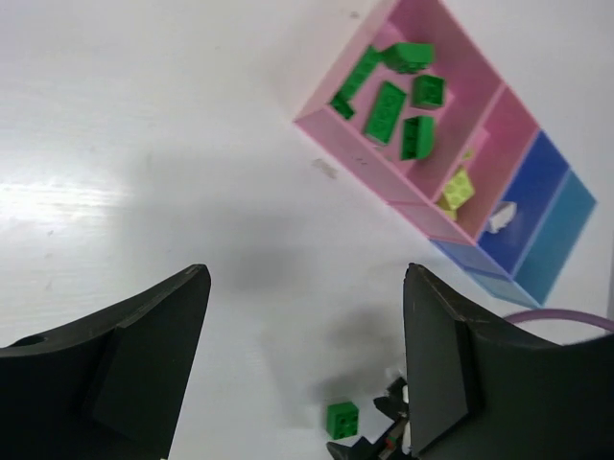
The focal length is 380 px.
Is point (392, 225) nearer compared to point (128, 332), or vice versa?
point (128, 332)

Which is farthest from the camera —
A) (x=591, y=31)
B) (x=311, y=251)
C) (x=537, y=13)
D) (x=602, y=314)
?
(x=602, y=314)

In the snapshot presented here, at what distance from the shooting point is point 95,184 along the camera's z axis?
1.049 ft

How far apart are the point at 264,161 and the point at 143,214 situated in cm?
12.4

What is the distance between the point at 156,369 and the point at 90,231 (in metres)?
0.266

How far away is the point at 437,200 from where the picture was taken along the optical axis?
42.0 cm

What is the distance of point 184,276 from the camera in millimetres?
128

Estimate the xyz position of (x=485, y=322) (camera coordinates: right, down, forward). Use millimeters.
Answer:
(41, 21, 86)

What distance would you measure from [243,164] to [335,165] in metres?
0.102

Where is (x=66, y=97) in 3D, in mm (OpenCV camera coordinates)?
(-197, -112, 306)

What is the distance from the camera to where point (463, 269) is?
0.492 m

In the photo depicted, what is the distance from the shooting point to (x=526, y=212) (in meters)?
0.467

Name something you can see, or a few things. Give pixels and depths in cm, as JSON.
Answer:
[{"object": "small pink tray", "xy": [501, 121], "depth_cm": 45.4}, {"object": "large pink tray", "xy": [442, 43], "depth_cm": 40.0}, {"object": "light blue tray", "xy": [572, 216], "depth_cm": 49.7}]

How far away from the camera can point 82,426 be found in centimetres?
7.1

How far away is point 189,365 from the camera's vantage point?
12.8 centimetres

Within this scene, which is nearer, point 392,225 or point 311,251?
point 311,251

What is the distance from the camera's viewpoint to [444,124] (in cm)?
44.2

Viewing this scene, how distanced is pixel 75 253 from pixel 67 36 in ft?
0.583
